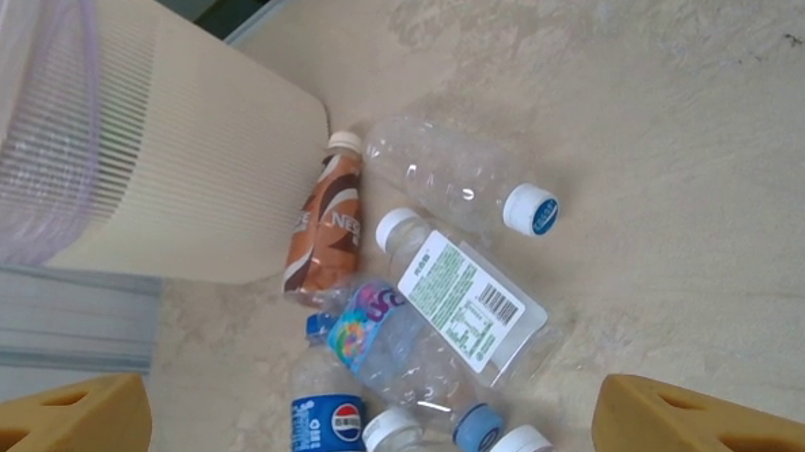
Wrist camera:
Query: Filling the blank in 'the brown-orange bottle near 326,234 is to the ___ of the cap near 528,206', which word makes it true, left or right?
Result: left
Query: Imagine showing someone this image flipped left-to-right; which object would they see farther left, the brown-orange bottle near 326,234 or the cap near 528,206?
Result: the cap
